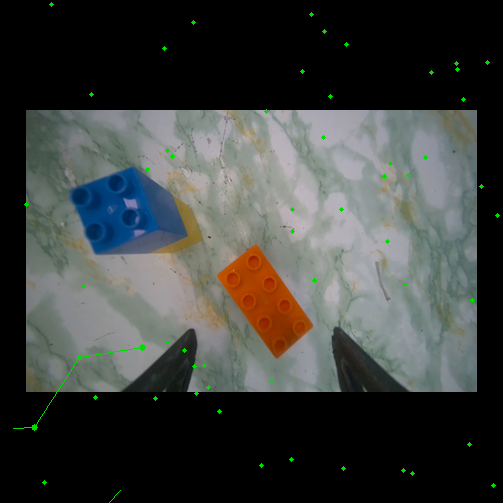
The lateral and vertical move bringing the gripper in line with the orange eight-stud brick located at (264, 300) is 2 mm to the left and 14 mm up.
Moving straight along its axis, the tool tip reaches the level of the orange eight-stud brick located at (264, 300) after 16 mm.
